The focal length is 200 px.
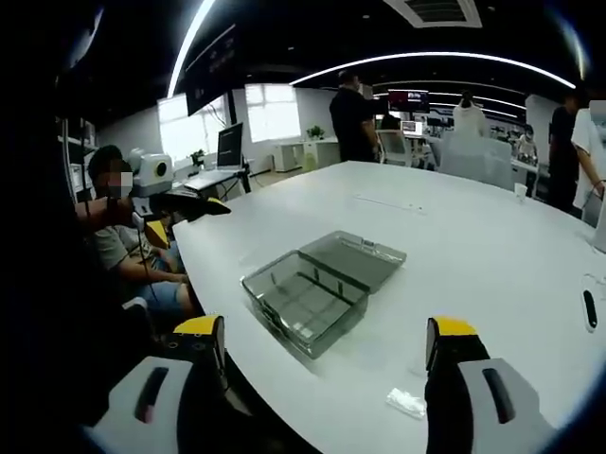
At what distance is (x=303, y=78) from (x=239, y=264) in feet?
18.686

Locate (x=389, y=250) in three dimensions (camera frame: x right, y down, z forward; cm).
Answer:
(13.0, 3.6, 35.3)

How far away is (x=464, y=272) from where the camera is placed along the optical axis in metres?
0.300

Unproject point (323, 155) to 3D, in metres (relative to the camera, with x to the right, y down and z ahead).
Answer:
(0.090, -1.695, 4.280)

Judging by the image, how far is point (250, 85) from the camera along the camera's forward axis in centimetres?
400.2

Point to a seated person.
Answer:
(123, 241)

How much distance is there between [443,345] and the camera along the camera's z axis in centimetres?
6.5

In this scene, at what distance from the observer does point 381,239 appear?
441mm

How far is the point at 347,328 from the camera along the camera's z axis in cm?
24.5

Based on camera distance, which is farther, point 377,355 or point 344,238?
point 344,238

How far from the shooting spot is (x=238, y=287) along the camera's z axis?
0.348 metres

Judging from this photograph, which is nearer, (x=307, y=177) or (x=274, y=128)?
(x=307, y=177)

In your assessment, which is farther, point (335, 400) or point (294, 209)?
point (294, 209)

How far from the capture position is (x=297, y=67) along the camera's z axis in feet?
12.070

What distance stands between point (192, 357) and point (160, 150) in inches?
192.62

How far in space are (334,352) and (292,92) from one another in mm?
6226

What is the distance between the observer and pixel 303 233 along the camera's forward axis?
1.669 ft

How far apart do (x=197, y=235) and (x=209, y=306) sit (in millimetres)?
364

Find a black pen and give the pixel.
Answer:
[589,307]
